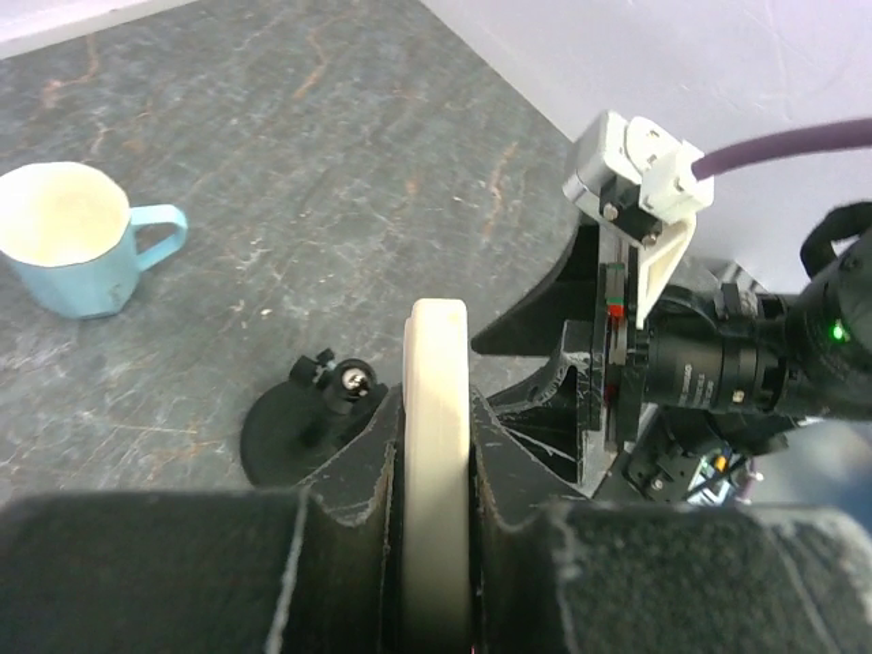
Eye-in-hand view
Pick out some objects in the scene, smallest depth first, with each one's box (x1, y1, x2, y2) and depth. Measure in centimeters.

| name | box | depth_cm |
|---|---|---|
| light blue mug | [0, 162, 188, 319] | 35.1 |
| black suction cup mount | [240, 350, 388, 486] | 44.5 |

